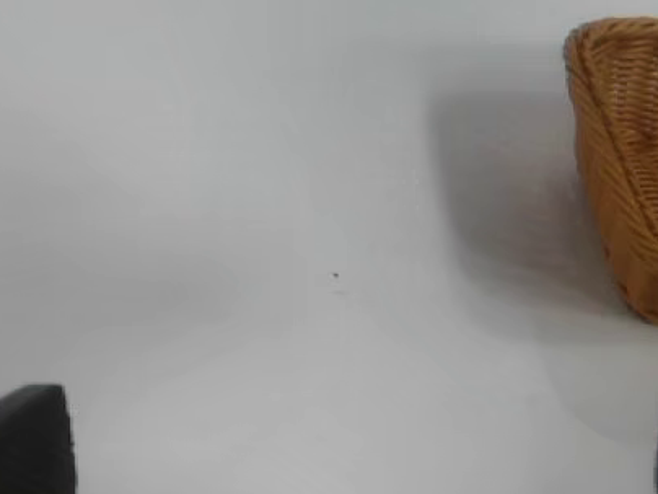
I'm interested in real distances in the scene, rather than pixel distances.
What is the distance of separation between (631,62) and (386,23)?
7.37 inches

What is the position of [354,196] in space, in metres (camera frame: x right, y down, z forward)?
(0.015, -0.030, 0.495)

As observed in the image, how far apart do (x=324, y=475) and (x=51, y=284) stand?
6.93 inches

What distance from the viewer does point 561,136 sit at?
21.31 inches

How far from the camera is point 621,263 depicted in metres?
0.409

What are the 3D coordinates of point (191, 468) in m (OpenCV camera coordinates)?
(-0.060, 0.097, 0.370)

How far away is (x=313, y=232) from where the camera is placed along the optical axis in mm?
474

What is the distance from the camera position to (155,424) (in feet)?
1.263

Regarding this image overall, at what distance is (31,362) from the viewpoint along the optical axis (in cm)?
40.7

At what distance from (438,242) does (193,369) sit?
0.512ft

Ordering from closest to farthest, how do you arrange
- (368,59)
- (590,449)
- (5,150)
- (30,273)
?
(590,449), (30,273), (5,150), (368,59)

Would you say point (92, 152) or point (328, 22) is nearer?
point (92, 152)

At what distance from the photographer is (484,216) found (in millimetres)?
489

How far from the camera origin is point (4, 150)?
50.5 centimetres

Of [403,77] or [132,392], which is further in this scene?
[403,77]

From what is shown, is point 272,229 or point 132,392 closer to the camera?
point 132,392

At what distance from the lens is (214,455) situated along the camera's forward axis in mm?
375

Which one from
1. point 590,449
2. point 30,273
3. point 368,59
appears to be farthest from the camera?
point 368,59

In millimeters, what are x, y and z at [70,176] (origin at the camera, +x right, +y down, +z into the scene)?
(-147, -40, 494)

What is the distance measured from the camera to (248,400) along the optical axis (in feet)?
1.297

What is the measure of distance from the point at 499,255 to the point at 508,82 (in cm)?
16.2

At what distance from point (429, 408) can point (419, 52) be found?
289 millimetres
